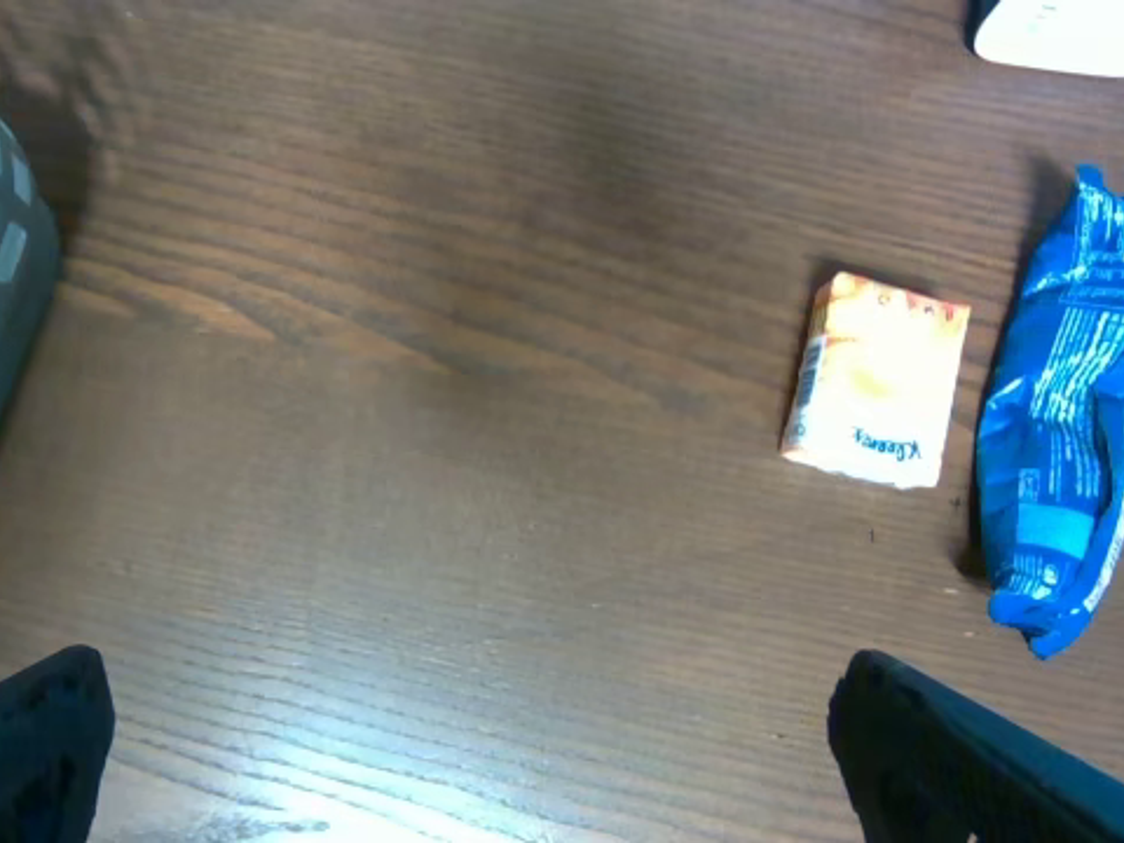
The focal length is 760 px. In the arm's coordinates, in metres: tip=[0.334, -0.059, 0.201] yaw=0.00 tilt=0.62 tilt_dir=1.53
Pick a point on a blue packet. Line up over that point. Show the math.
Blue packet: at (1083, 361)
Going straight down, the gripper lands at: (446, 596)
Error right in the image ~ 0.253 m
Error up in the image ~ 0.095 m
Image right, in the arm's axes = (cos(yaw), sin(yaw)) = (cos(0.00), sin(0.00)) = (1.000, 0.000)
Image up, in the arm's axes = (-sin(yaw), cos(yaw)) = (0.000, 1.000)
Move = error right * image right + error up * image up = 0.253 * (1.000, 0.000) + 0.095 * (0.000, 1.000) = (0.253, 0.095) m
Target = tip + move = (0.334, -0.059) + (0.253, 0.095) = (0.587, 0.036) m
Distance to move = sqrt(0.253**2 + 0.095**2) = 0.270 m
Lined up already (within 0.02 m)? 0.270 >= 0.02, so no
